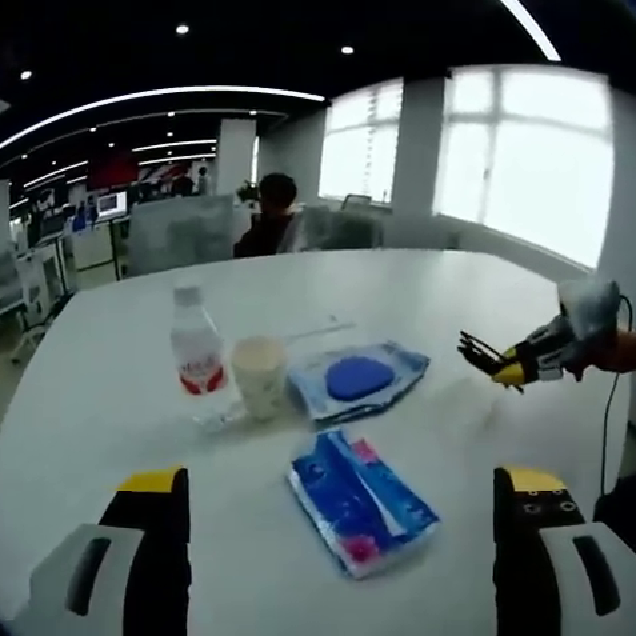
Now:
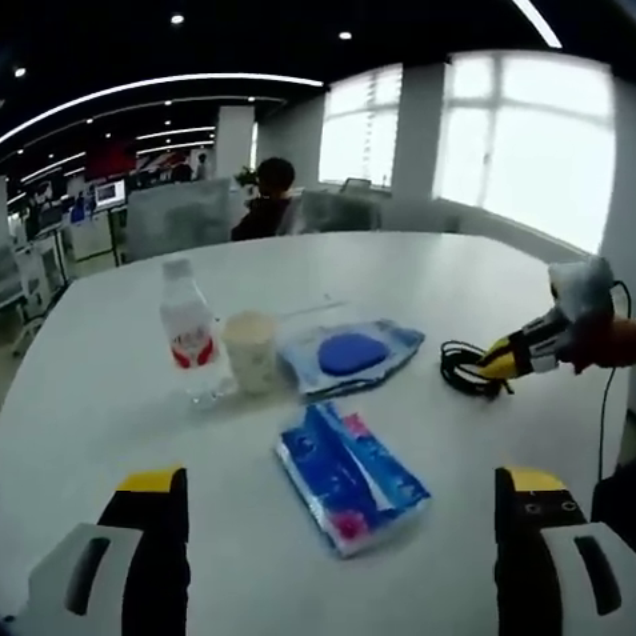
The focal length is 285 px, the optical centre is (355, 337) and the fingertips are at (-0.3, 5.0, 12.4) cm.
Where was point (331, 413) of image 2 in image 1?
[341, 440]
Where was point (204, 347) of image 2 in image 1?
[214, 374]
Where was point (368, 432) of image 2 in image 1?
[377, 458]
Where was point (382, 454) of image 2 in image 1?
[390, 478]
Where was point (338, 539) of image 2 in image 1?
[349, 562]
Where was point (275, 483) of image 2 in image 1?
[285, 507]
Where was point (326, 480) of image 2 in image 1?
[336, 506]
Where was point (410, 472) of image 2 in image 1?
[418, 496]
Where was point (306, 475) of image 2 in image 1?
[316, 501]
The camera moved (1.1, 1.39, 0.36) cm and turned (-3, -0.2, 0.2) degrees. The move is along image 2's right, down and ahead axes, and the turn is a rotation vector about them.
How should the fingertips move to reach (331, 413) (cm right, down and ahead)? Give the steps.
Same point in image 1: (341, 440)
Lens distortion: small
With the camera's turn undone = (341, 440) rotated by (3, 0.2, -0.2) degrees = (343, 423)
Disparity in x = 343 − 331 = 12 px
Pixels from centre = 343 − 355 = -12 px
Depth = (focal length × move right − pixels from centre × move ahead) ÷ disparity = (285 × 1.1 − (-12) × 0.36) ÷ 12 = (313.5 − (-4.32)) ÷ 12 = 317.82 ÷ 12 = 26.5 cm
Right of the camera ≈ -2.3 cm
Down from the camera ≈ 7.3 cm
From the fingertips = (right, down, depth) − fingertips = (-2.3, 7.3, 26.5) − (-0.3, 5.0, 12.4) = (-2.0, 2.3, 14.1) cm
Between the fingers? no
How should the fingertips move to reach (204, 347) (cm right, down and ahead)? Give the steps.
Same point in image 1: (214, 374)
Lens distortion: too large to triangulate
Estimated depth ≈ 26.7 cm
Right of the camera ≈ -15.7 cm
Down from the camera ≈ 1.1 cm
From the fingertips = (right, down, depth) − fingertips = (-15.7, 1.1, 26.7) − (-0.3, 5.0, 12.4) = (-15.4, -3.9, 14.3) cm
Between the fingers? no
